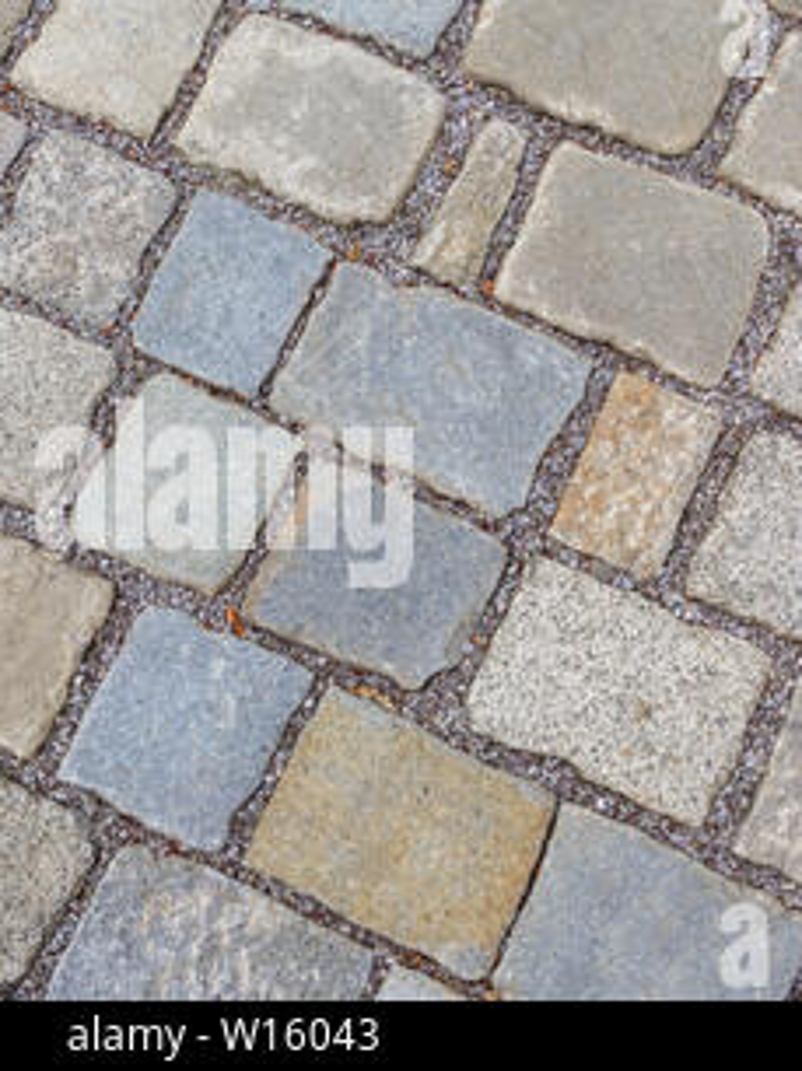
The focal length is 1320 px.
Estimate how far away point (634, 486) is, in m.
2.268
